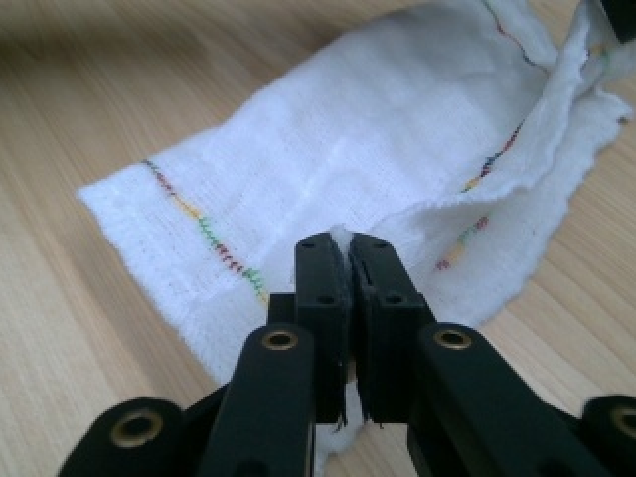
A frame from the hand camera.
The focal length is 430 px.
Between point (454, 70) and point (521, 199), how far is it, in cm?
7.7 centimeters
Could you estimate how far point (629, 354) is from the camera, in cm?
16.8 centimeters
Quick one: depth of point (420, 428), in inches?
2.8 inches
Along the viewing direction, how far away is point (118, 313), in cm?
15.1 centimeters
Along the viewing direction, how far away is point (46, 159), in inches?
7.1 inches
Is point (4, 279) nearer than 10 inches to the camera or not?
yes
